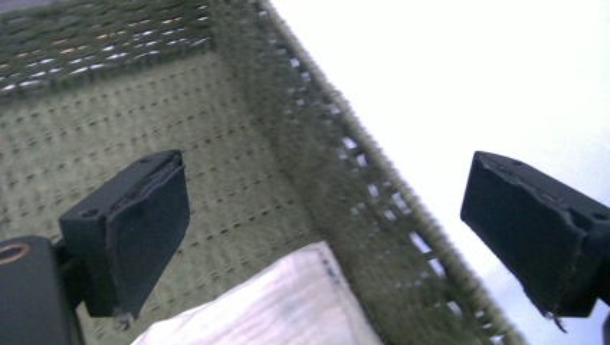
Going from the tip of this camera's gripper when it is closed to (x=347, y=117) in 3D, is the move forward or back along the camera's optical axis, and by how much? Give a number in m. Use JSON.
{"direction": "forward", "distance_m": 0.025}

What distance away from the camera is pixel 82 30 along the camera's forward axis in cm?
24.4

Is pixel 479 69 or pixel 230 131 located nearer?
pixel 230 131

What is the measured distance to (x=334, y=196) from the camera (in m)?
0.177

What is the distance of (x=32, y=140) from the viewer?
240 millimetres

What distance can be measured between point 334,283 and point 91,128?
22.4 cm

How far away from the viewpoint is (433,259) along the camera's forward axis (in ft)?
0.379

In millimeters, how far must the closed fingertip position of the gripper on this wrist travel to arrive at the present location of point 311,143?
70

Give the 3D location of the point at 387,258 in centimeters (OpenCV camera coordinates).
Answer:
(3.9, 4.0, 14.8)

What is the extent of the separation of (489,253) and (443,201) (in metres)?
0.050

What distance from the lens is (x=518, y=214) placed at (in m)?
0.076

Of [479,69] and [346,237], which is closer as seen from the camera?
[346,237]

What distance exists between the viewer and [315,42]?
32.4cm

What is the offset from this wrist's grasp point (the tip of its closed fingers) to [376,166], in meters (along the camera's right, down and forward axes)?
(0.024, 0.002, 0.018)

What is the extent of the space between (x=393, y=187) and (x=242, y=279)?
0.436 ft

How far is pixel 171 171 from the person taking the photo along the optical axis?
89mm

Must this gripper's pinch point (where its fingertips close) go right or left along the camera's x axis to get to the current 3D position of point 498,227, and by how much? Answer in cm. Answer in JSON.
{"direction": "right", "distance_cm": 4.8}

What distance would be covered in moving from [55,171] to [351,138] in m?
0.227

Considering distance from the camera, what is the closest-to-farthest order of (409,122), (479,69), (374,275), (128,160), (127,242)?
1. (127,242)
2. (374,275)
3. (128,160)
4. (409,122)
5. (479,69)

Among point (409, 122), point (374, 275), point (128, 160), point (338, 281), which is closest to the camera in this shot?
point (374, 275)

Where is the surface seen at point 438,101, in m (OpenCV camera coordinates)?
(0.130, -0.070, 0.303)

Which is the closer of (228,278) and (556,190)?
(556,190)

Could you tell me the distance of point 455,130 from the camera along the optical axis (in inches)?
11.40

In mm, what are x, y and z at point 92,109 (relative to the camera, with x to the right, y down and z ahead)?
(-176, -52, 257)

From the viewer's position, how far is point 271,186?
9.46 inches

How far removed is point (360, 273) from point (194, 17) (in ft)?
0.838

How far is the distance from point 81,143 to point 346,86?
0.230 metres
